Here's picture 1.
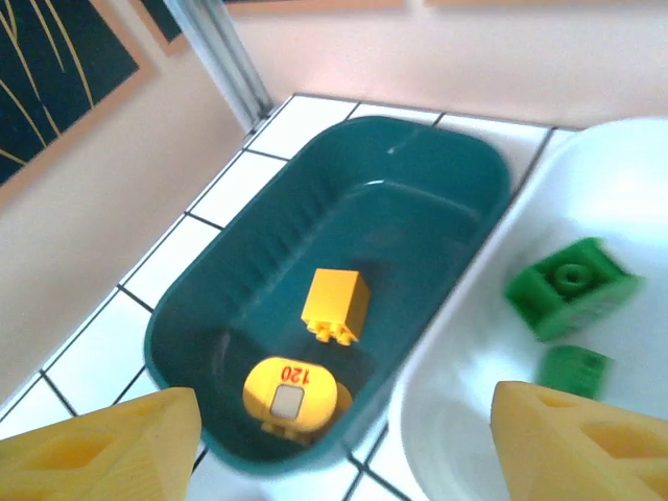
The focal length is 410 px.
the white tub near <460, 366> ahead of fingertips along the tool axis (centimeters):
11.7
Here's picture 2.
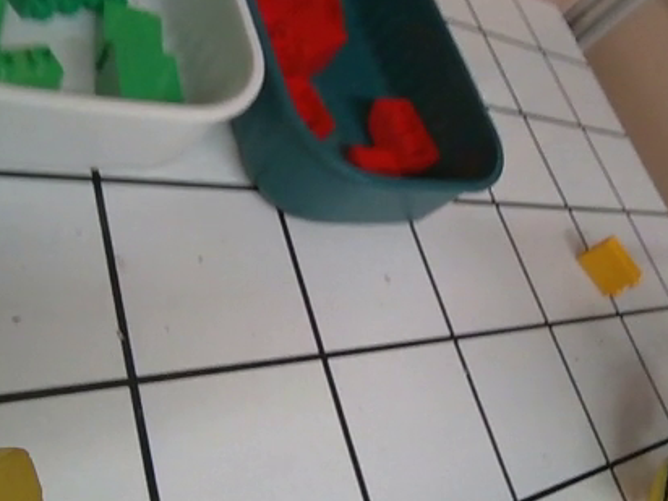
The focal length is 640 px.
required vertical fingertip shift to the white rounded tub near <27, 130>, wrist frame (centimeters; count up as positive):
+0.2
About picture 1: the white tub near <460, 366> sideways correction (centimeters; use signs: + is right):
+7.1
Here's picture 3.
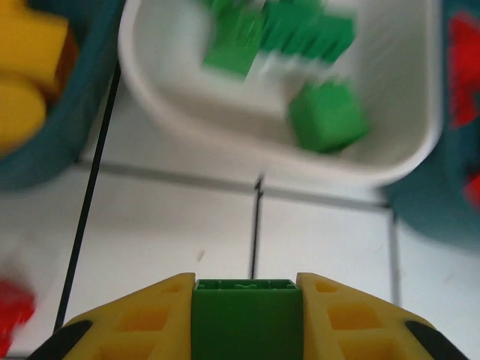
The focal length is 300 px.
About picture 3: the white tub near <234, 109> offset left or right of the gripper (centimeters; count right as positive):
-0.5
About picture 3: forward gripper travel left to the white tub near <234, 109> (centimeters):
13.2
